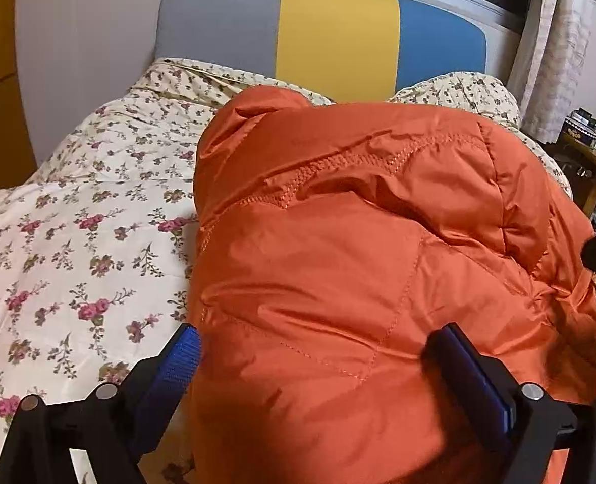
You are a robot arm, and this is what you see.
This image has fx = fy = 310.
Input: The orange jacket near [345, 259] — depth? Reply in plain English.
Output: Close to 10.9 cm.
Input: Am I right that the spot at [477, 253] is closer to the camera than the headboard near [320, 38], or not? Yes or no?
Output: yes
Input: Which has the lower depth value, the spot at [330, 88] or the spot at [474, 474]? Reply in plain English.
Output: the spot at [474, 474]
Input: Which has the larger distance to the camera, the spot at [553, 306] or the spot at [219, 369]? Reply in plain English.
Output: The farther one is the spot at [553, 306].
